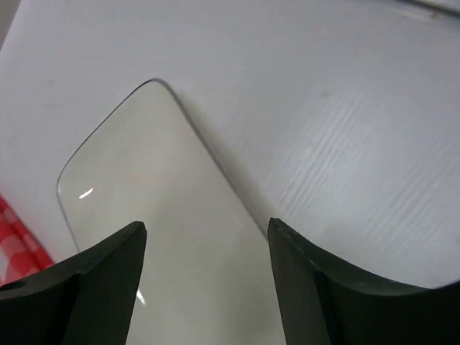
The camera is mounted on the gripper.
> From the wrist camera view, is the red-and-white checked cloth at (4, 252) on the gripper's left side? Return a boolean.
True
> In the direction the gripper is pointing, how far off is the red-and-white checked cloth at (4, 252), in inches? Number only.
3.0
